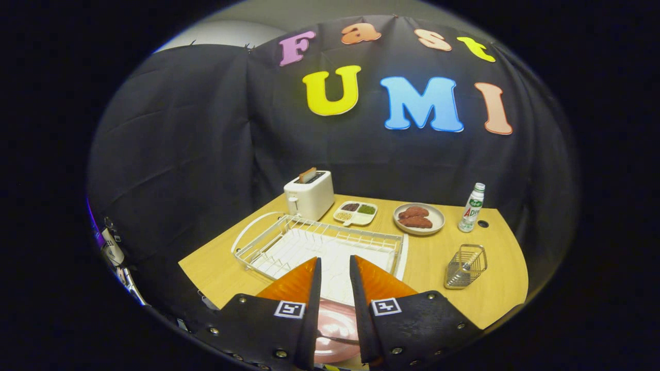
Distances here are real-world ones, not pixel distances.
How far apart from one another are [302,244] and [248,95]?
1.152m

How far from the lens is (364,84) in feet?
2.087

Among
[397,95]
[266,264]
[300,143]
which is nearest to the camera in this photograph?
[266,264]

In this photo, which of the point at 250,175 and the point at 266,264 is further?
the point at 250,175

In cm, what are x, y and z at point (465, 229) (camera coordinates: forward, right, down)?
(46.0, 46.7, 15.2)

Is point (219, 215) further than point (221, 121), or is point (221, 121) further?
point (219, 215)

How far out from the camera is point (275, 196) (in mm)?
1137

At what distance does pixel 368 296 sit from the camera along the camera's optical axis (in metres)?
0.080

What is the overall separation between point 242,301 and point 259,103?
1185 millimetres

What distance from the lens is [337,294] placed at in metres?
0.325

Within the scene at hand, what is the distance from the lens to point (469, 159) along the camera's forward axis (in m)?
0.584

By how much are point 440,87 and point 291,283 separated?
34.72 inches

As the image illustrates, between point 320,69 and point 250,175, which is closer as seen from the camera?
point 320,69

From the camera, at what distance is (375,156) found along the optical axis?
776 millimetres

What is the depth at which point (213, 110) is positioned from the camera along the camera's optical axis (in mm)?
704

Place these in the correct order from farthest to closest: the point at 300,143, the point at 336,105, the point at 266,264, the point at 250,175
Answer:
1. the point at 250,175
2. the point at 300,143
3. the point at 336,105
4. the point at 266,264

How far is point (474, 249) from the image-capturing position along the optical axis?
0.372m

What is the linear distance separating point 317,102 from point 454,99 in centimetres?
67.8

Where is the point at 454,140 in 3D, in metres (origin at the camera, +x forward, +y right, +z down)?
(0.587, 0.530, -0.266)

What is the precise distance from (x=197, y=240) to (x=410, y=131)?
4.505 ft

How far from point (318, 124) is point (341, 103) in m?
0.171

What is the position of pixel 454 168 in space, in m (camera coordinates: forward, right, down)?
(0.634, 0.549, -0.127)

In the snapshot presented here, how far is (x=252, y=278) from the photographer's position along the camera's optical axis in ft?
1.212
